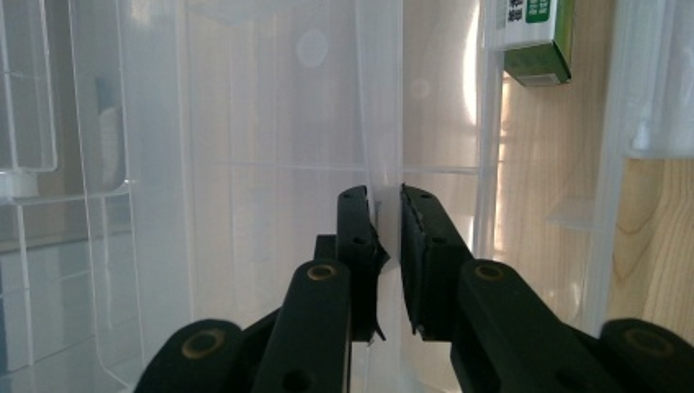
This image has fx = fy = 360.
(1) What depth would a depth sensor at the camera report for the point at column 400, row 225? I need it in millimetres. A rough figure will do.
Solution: Looks like 108mm.
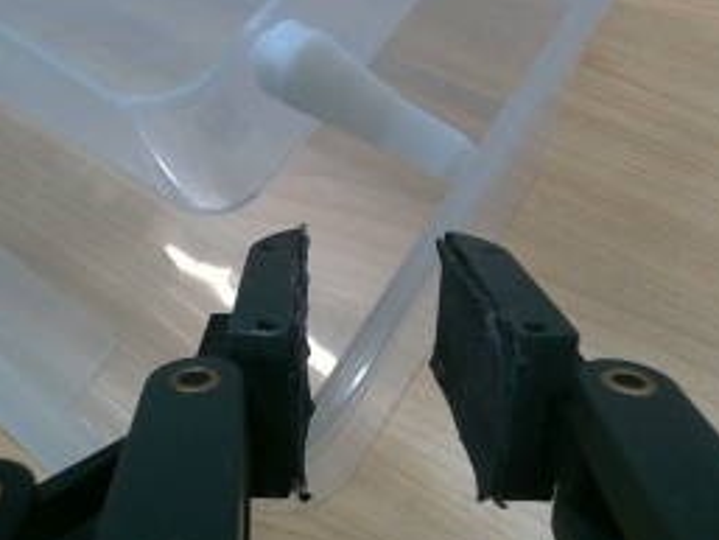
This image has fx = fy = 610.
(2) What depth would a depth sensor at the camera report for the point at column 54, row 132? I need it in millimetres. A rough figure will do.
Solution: Looks like 256mm.
